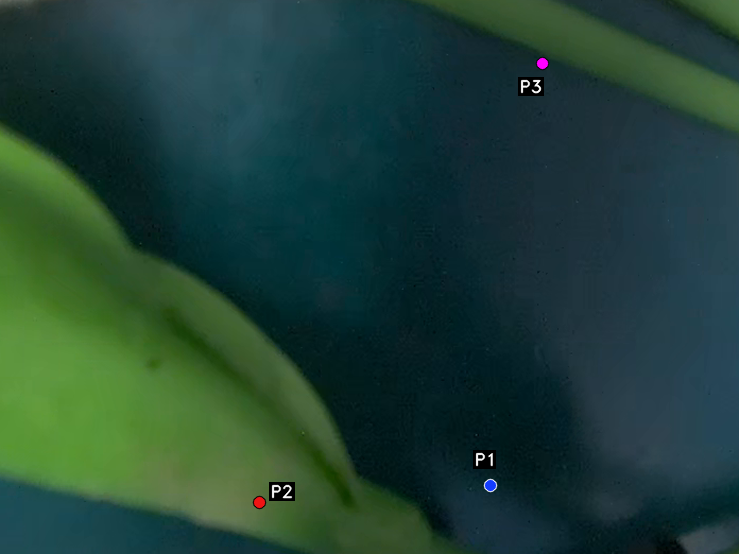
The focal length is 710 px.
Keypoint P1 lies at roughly 10 cm from the camera.
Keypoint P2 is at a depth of 8 cm.
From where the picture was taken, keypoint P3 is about 7 cm away.
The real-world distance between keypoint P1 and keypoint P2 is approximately 3 cm.
